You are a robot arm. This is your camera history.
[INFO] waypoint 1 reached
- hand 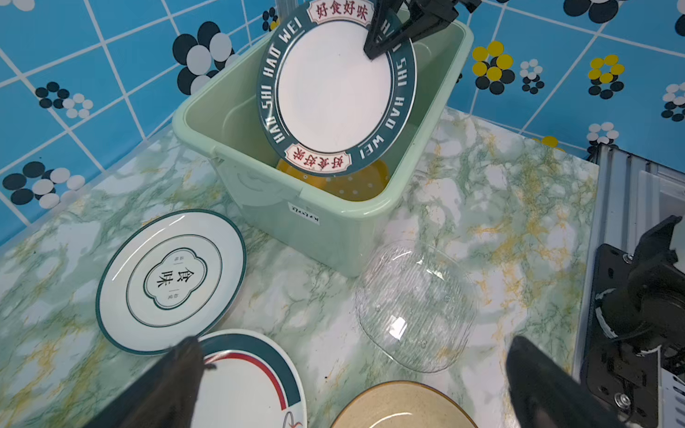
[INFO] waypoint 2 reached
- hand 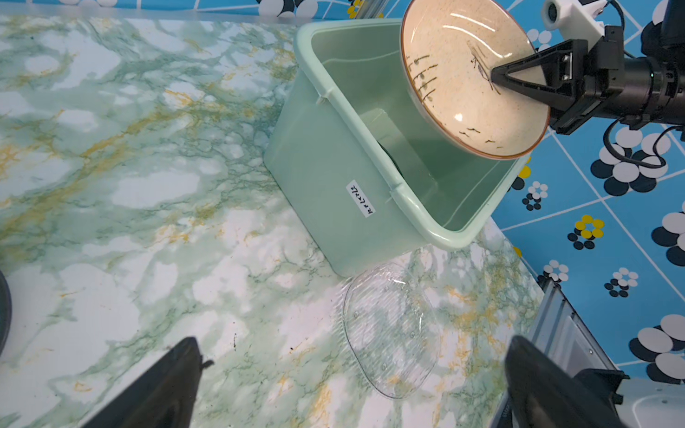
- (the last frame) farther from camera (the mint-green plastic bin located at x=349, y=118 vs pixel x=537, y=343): Pixel x=537, y=343
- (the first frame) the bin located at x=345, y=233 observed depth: 31.5 centimeters
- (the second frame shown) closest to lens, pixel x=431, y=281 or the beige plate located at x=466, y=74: The beige plate located at x=466, y=74
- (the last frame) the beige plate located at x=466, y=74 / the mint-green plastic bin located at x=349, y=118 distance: 13.6 centimeters
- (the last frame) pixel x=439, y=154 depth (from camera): 59.0 centimeters
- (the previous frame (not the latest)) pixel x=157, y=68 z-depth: 55.3 centimeters
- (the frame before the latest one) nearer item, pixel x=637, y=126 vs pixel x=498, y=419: Pixel x=498, y=419
